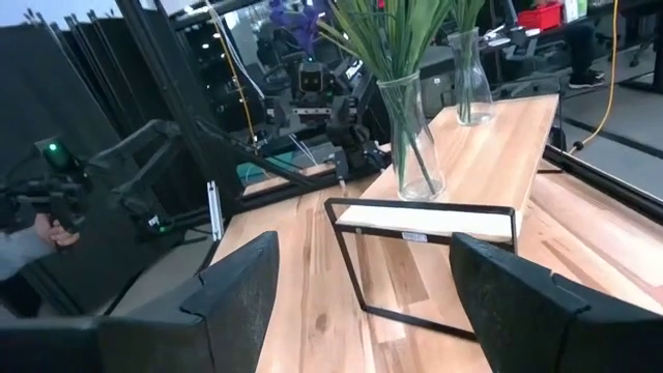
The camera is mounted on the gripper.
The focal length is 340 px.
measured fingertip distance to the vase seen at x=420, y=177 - 29.8 centimeters.
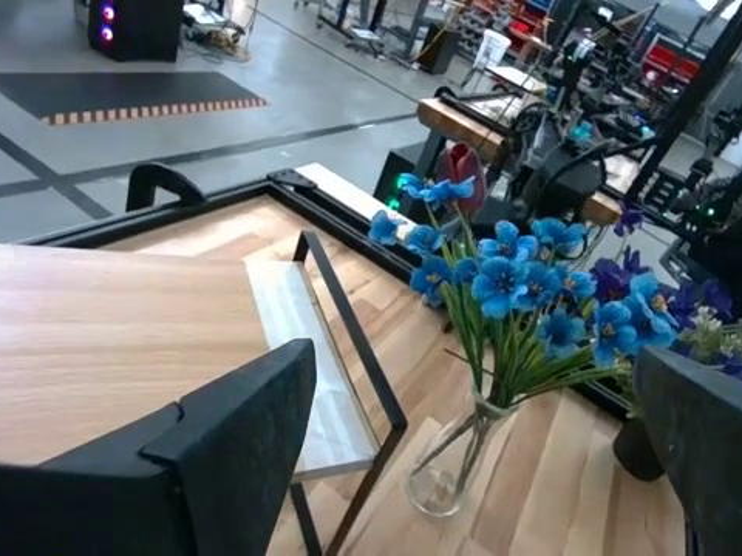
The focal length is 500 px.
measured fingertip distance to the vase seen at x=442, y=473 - 42.8 centimeters.
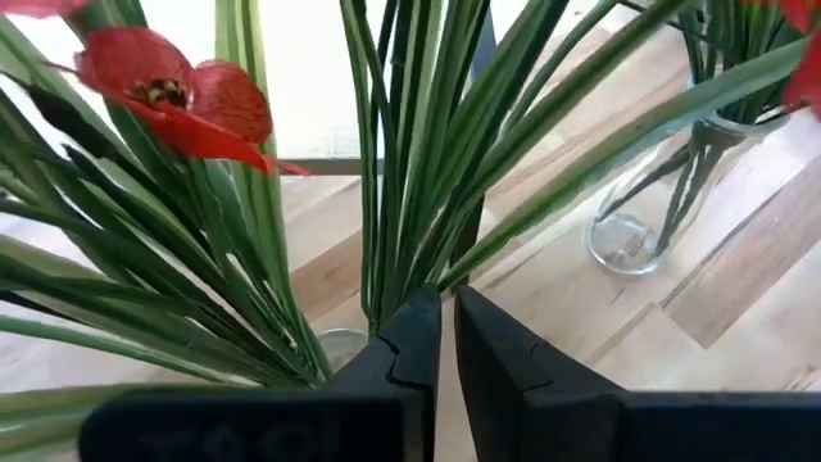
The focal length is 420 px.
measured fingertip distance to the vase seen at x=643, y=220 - 28.2 centimeters.
